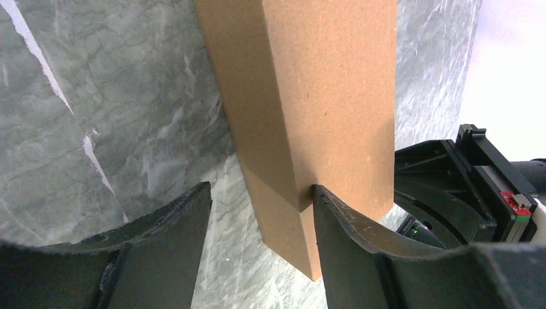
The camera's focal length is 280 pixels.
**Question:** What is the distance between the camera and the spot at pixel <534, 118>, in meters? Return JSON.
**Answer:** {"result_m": 0.513}

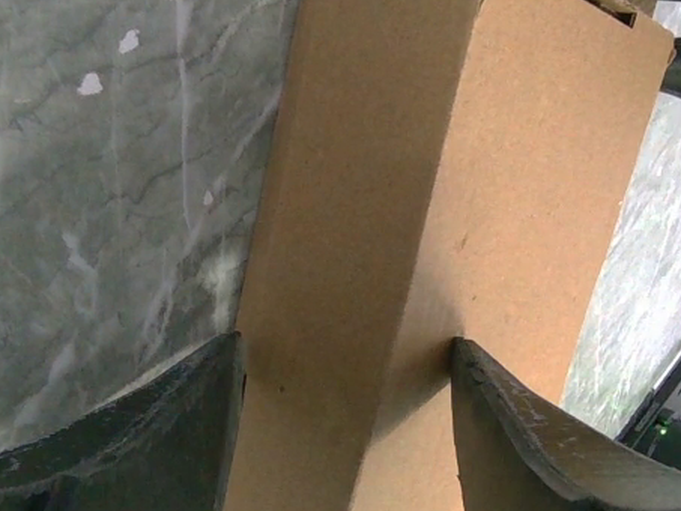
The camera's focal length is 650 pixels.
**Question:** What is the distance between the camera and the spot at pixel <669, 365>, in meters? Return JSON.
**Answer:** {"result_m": 0.506}

